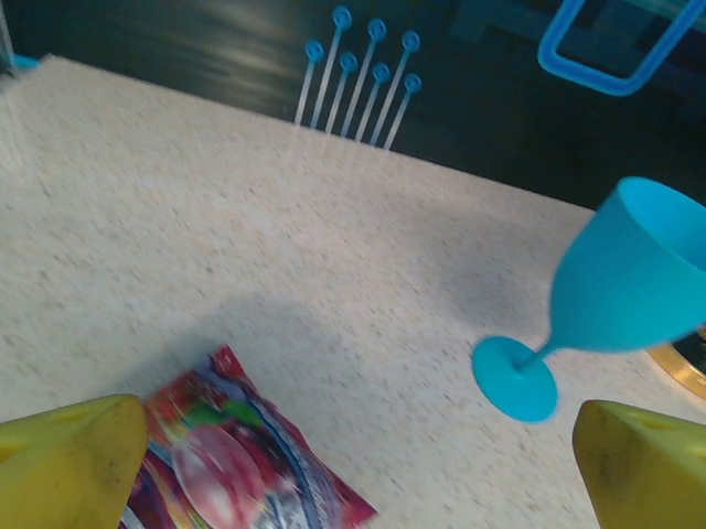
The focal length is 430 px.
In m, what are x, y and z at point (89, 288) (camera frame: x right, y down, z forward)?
(-0.173, 0.016, 0.281)

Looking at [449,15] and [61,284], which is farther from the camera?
[449,15]

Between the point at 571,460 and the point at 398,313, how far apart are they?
16.2 centimetres

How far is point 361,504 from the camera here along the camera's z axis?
21.9cm

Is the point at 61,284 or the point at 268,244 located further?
the point at 268,244

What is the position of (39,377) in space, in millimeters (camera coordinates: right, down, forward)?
(-174, 63, 235)

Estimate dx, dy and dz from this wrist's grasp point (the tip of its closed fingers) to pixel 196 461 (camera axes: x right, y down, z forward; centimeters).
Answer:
(-7.3, 5.7, 10.3)

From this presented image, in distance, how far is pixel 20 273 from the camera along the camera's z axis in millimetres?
273

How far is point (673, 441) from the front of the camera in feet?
0.234

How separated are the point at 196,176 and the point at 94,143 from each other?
0.093 meters

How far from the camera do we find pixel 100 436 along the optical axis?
0.261 feet

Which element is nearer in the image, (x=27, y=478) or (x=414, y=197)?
(x=27, y=478)

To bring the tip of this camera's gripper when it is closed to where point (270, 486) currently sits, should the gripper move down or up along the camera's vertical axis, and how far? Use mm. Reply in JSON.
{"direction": "down", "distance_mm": 70}

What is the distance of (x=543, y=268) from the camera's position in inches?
17.93

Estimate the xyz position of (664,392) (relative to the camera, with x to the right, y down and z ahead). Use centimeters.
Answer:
(27.9, 11.6, 38.0)

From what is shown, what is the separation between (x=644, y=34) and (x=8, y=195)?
23.35 inches

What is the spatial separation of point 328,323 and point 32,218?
0.225m

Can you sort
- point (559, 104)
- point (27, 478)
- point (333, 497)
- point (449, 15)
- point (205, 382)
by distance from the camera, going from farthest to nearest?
point (559, 104) → point (449, 15) → point (205, 382) → point (333, 497) → point (27, 478)

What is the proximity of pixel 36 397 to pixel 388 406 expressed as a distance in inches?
8.06

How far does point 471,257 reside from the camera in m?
0.430

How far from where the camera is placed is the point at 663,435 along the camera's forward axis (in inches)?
2.87

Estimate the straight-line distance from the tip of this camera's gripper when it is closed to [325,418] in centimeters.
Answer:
18.8

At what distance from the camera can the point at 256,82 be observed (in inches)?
18.51

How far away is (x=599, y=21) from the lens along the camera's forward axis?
0.425 meters

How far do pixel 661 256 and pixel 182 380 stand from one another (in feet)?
0.820

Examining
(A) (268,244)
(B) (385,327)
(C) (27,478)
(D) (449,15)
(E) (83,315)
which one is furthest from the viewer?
(D) (449,15)

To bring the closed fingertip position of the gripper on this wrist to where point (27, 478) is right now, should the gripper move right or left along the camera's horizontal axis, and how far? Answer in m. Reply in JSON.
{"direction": "left", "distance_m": 0.049}
